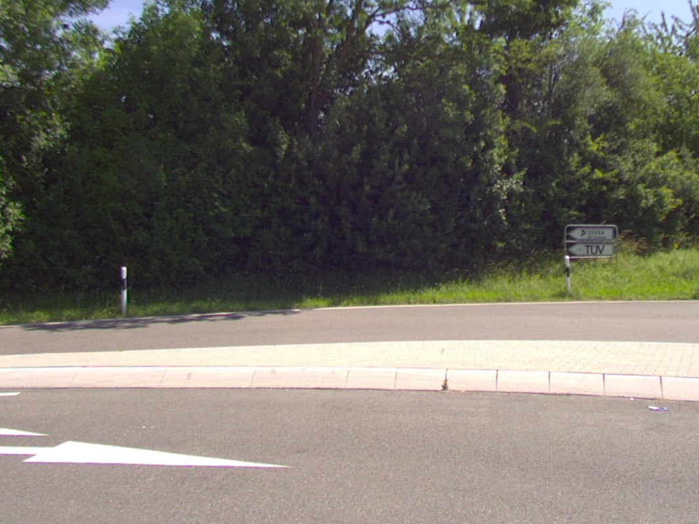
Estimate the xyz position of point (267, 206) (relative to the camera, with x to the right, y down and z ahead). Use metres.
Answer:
(-2.23, -1.50, 18.27)

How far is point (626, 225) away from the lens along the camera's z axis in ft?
67.5

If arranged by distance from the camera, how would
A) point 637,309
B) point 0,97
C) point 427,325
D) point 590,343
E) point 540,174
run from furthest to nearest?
point 540,174 > point 0,97 > point 637,309 > point 427,325 > point 590,343

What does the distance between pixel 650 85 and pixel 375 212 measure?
1060cm

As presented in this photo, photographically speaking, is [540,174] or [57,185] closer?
[57,185]

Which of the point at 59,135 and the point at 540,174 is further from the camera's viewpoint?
the point at 540,174

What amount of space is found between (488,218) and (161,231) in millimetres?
9003

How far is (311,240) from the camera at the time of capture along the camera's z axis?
1770 cm

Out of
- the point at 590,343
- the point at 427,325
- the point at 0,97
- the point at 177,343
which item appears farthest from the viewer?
the point at 0,97

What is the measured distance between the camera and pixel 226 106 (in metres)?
19.1

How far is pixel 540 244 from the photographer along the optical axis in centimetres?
1994

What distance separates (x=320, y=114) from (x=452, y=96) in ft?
12.5

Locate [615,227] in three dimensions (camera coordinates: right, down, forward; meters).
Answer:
(7.74, -0.99, 19.00)

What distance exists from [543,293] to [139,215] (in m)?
10.4

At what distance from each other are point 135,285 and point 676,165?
1759cm

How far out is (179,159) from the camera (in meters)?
17.8

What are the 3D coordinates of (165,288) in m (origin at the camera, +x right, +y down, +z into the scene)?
(-4.79, 0.66, 17.69)

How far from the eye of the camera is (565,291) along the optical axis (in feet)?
52.8

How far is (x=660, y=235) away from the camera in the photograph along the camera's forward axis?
21.0 metres

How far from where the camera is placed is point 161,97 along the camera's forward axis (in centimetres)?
1762

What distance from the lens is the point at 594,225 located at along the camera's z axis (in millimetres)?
20582

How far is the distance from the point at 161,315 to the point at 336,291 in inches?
199

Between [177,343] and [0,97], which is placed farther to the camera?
[0,97]
